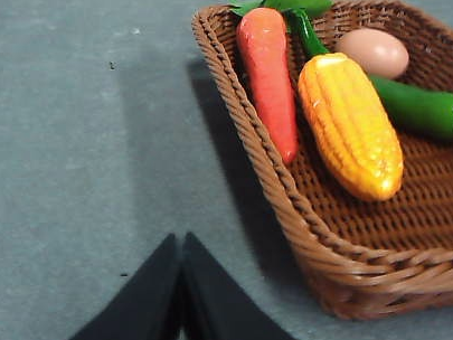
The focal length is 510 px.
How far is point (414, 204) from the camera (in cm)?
30.5
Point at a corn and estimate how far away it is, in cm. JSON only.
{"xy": [350, 125], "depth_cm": 29.8}
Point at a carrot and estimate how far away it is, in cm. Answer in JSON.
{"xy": [269, 73], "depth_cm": 36.6}
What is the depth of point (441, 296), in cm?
23.3
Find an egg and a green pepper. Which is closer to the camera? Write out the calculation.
Egg: pixel (373, 53), depth ≈ 40.6 cm
Green pepper: pixel (420, 106), depth ≈ 34.7 cm
Comparison: 34.7 < 40.6
Closer: green pepper
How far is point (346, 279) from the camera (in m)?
0.195
